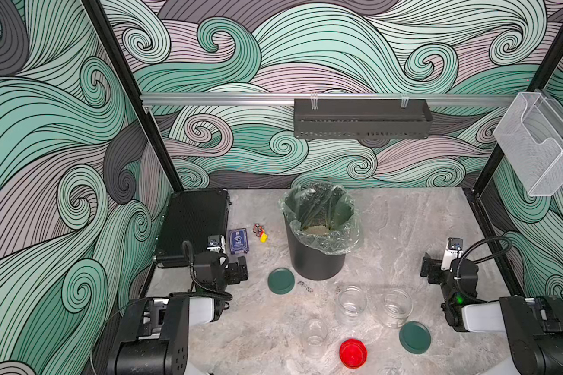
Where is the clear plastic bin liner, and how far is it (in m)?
(323, 217), 1.009 m
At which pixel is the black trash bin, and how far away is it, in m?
(309, 262), 0.960 m
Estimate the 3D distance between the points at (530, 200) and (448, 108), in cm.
38.7
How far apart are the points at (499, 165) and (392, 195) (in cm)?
39.2
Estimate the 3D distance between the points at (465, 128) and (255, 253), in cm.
83.2
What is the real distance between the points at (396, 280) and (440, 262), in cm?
18.1
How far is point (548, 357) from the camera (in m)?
0.449
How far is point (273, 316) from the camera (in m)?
0.909
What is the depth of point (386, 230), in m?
1.118
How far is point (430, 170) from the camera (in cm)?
122.1
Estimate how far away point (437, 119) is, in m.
1.048
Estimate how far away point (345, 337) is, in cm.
86.7
